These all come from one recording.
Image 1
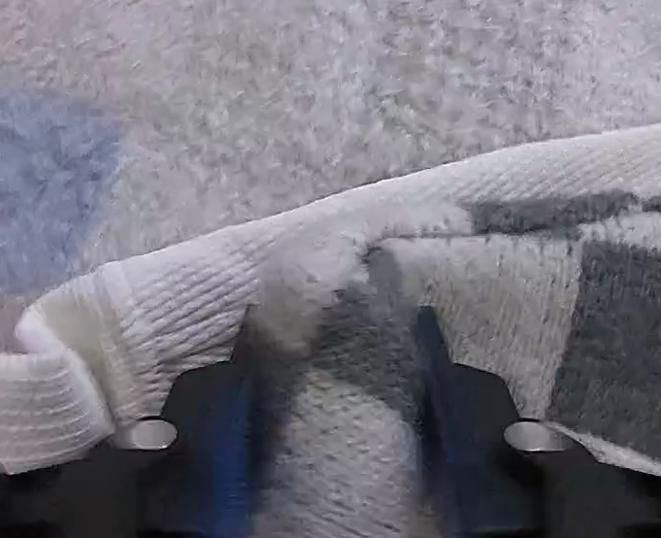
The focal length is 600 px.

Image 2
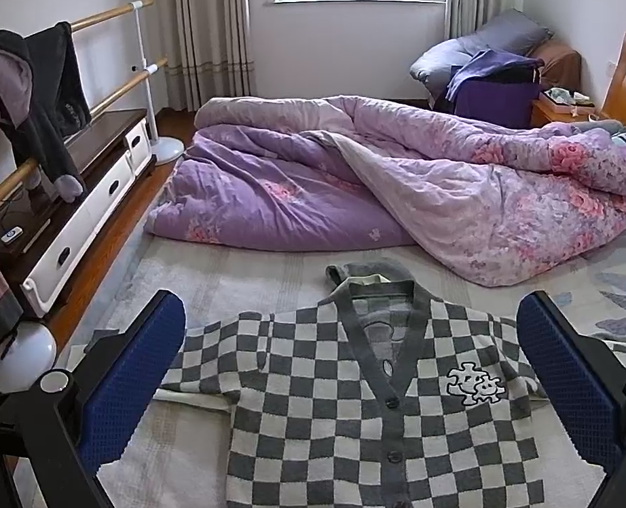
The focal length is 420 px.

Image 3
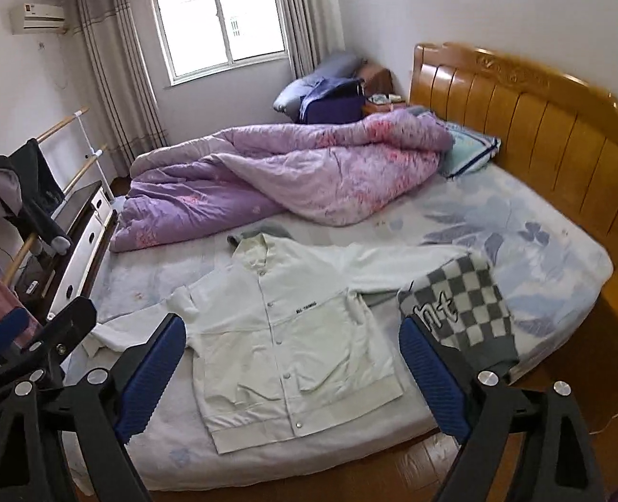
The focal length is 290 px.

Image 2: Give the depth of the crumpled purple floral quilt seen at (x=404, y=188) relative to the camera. 1.129 metres
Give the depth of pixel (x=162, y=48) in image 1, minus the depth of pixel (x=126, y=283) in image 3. -0.850 metres
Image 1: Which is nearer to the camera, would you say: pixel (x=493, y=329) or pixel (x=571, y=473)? Pixel (x=571, y=473)
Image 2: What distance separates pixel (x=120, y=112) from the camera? 2.369 metres
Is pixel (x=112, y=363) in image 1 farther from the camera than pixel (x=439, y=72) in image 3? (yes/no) No
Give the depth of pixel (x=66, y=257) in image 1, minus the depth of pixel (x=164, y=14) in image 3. -2.000 metres
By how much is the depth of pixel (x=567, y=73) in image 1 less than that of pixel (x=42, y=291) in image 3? 1.026 metres
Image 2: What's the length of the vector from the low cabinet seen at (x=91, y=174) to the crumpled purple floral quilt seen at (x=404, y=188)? 1.617 metres
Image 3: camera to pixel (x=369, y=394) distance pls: 0.630 metres
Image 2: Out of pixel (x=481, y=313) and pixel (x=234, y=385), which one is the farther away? Pixel (x=481, y=313)
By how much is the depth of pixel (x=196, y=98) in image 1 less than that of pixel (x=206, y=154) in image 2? 1.269 metres
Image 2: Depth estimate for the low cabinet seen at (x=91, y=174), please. 1.907 metres
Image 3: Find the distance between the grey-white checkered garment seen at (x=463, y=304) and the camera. 0.676 metres
